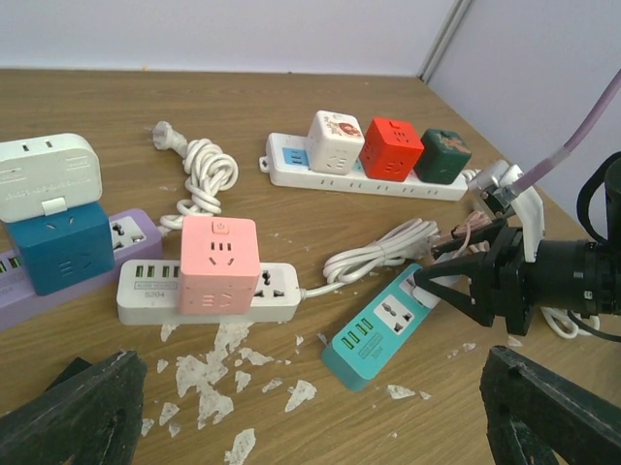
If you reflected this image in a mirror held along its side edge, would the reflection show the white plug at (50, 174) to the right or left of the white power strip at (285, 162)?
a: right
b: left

a

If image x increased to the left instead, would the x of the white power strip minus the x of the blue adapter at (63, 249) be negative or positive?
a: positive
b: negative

b

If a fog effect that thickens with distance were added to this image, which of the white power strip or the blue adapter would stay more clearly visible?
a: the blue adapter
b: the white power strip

a

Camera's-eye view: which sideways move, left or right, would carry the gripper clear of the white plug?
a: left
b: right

b

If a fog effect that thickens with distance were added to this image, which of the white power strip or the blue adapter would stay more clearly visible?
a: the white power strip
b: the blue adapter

b

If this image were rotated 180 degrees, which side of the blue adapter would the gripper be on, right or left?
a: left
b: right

a

